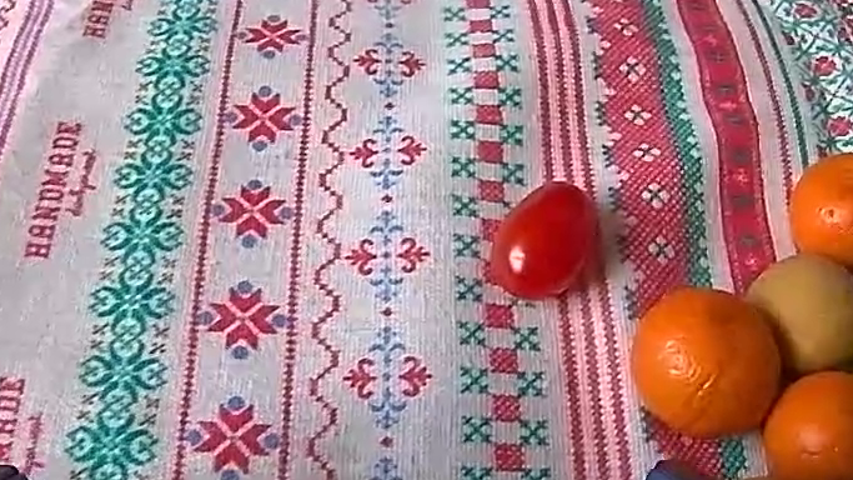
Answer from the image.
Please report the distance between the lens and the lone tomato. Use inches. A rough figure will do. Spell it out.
Eight inches.
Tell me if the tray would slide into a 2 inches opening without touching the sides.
No tray visible.
